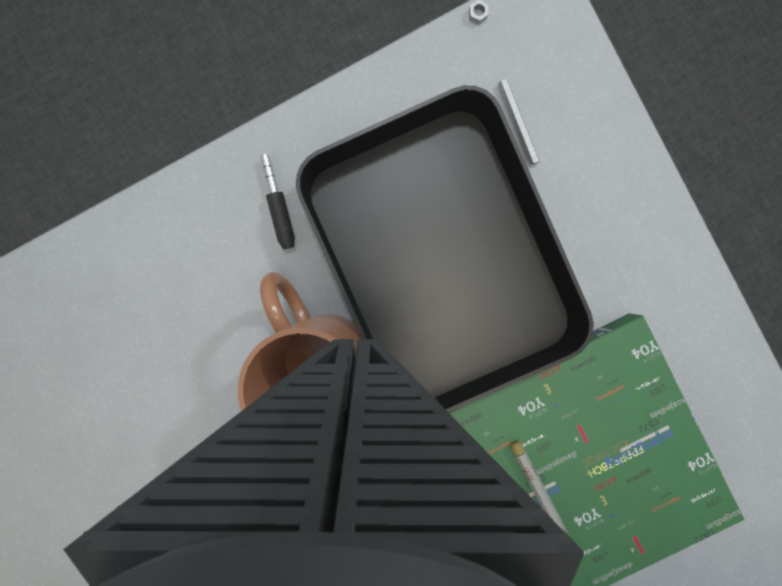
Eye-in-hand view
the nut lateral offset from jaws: right: 7.2 centimeters
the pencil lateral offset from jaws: right: 11.0 centimeters
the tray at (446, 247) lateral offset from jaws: right: 4.9 centimeters
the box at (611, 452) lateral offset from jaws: right: 16.5 centimeters
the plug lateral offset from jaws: left: 7.4 centimeters
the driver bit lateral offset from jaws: right: 10.1 centimeters
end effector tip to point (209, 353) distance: 26.6 centimeters
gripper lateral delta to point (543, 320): right: 12.2 centimeters
